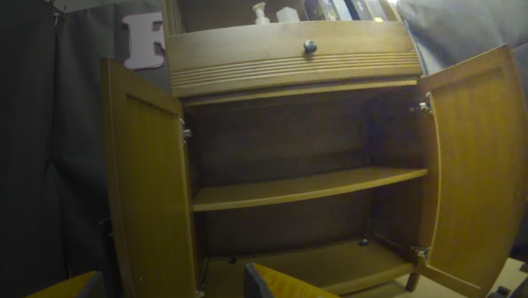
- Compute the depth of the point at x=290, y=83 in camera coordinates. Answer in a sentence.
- Its depth is about 0.562 m.
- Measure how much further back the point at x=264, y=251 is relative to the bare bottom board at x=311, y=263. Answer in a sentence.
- It's 0.124 m farther away.
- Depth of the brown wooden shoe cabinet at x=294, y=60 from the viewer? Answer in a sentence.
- That's 0.569 m.
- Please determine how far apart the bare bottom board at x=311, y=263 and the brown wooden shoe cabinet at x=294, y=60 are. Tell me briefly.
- Roughly 0.630 m in a straight line.
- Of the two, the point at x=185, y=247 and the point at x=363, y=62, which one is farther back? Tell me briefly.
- The point at x=363, y=62, by depth.
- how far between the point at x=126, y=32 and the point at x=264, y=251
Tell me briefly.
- Estimated: 1.336 m.
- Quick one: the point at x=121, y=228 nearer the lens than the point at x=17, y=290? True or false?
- true
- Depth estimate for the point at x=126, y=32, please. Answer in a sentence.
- The camera is 1.196 m from the point at x=126, y=32.
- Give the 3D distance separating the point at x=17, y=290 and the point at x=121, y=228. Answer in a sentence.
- I get 0.879 m.
